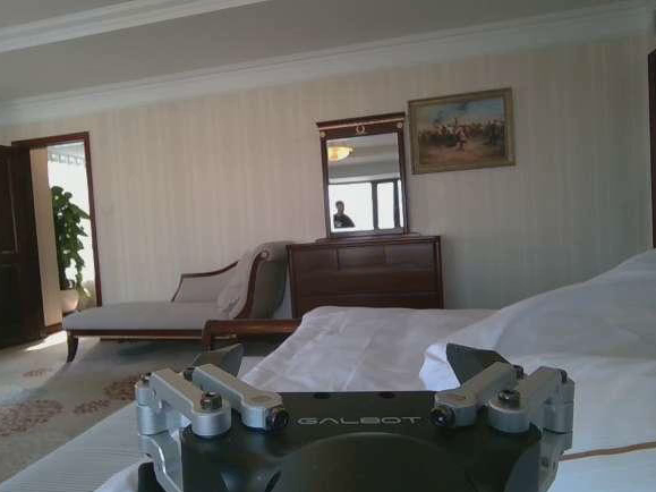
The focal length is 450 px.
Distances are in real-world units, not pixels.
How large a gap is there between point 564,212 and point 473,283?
0.876m

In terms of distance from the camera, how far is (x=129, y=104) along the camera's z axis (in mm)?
4193

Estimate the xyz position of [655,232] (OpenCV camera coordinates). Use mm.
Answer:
(2372, -94, 3246)

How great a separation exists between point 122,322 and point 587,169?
378.0cm

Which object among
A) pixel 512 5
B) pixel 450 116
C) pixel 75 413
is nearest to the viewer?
pixel 75 413

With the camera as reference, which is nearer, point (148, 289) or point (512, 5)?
point (512, 5)

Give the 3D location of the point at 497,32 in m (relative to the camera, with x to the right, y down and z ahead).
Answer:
(1.321, -1.663, 3.490)

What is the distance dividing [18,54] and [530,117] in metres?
3.973

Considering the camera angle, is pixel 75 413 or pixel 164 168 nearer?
pixel 75 413

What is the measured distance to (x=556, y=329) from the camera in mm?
679

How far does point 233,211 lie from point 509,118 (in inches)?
95.24

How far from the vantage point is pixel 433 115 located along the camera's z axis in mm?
3614

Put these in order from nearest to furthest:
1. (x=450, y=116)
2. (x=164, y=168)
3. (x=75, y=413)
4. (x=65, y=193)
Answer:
(x=75, y=413) < (x=450, y=116) < (x=164, y=168) < (x=65, y=193)

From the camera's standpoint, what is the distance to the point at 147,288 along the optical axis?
4.241 meters

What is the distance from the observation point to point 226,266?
4.040m

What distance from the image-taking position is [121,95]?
420.5 cm

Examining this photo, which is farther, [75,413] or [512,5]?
[512,5]

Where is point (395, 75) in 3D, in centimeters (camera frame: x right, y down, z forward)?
(55.6, -139.7, 367.2)

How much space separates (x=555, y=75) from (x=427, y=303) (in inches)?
78.80

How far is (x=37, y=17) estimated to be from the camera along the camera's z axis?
10.123 feet

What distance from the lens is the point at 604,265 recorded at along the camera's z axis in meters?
3.383

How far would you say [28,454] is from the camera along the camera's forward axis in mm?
2054

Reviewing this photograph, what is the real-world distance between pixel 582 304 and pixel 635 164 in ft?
10.552
